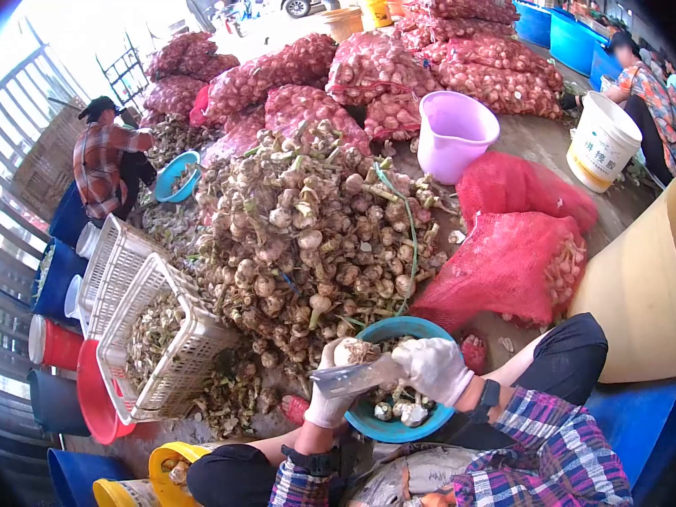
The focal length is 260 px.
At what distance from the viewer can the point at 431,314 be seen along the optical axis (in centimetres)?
65.0

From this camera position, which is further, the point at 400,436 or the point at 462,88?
the point at 462,88

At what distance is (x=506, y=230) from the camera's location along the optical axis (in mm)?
594

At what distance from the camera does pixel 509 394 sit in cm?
25.9

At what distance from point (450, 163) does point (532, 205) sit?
0.29 meters

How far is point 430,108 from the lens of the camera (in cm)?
75.3

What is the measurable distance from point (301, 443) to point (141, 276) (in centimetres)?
77.4

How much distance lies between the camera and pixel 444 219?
822mm

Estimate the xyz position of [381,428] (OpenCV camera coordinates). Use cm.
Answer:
(10.6, 41.3, 50.4)

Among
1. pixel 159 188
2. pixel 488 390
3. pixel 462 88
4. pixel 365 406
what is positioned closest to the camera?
pixel 488 390

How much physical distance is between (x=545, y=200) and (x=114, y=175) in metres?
1.83

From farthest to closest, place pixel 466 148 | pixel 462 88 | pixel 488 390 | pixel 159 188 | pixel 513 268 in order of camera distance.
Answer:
pixel 159 188 → pixel 462 88 → pixel 466 148 → pixel 513 268 → pixel 488 390

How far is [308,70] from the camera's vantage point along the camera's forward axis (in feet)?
3.45

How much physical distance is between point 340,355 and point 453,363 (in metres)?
0.16

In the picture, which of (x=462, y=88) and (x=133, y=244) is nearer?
(x=133, y=244)

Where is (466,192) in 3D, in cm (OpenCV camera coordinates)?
(39.1, -18.5, 70.2)

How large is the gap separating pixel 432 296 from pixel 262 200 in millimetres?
493

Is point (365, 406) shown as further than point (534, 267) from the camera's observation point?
Yes

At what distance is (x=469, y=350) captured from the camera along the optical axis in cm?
60.0

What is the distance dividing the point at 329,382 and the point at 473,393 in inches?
7.76

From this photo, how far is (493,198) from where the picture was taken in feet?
2.05

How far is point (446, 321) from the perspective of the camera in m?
0.64

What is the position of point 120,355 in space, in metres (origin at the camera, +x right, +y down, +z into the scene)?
(-0.845, 0.399, 0.680)
